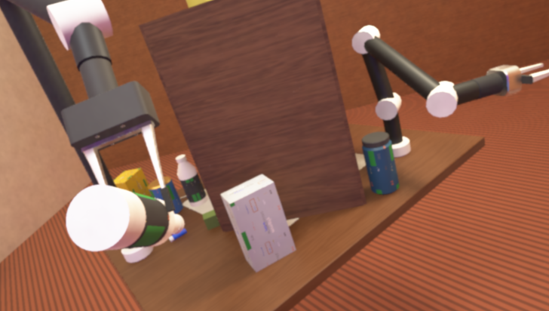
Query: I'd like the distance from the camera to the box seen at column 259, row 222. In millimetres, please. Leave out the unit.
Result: 773
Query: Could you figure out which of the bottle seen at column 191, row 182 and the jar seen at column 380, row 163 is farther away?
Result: bottle
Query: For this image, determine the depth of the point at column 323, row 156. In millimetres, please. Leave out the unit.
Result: 870
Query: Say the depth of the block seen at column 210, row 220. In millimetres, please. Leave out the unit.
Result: 1007
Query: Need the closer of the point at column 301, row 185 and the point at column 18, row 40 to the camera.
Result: point at column 18, row 40
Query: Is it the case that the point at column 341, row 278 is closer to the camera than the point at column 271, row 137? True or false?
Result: false
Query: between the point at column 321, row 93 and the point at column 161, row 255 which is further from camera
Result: point at column 161, row 255
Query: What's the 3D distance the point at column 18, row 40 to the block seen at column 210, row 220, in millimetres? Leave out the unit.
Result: 587
